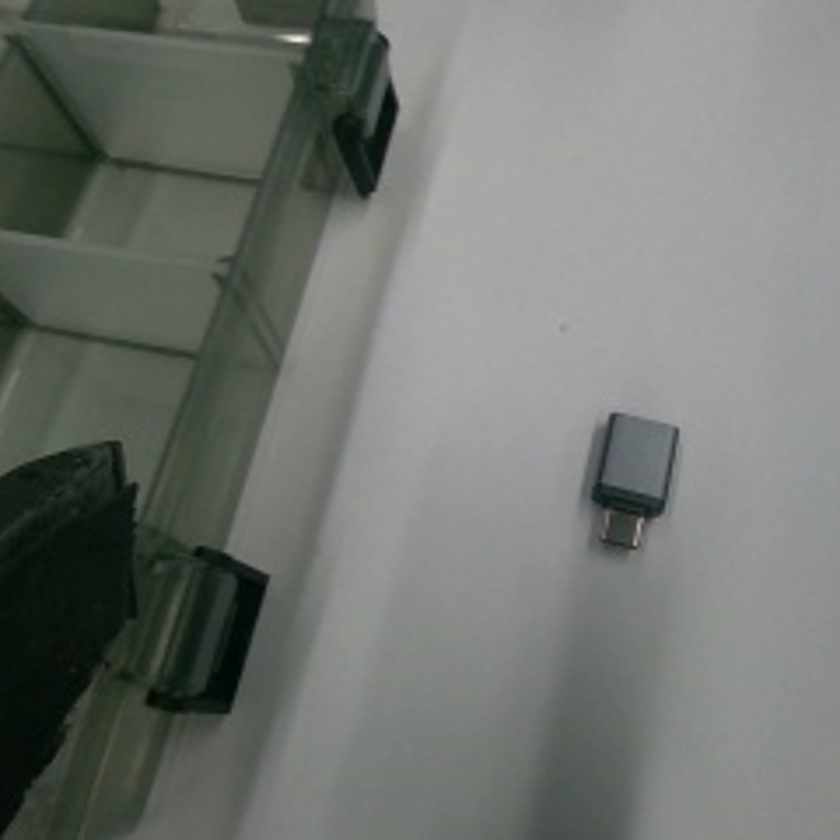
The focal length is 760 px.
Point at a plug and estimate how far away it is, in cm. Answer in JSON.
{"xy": [631, 488], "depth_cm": 15.2}
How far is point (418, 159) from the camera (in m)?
0.192
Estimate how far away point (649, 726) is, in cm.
14.3
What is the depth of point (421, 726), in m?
0.145
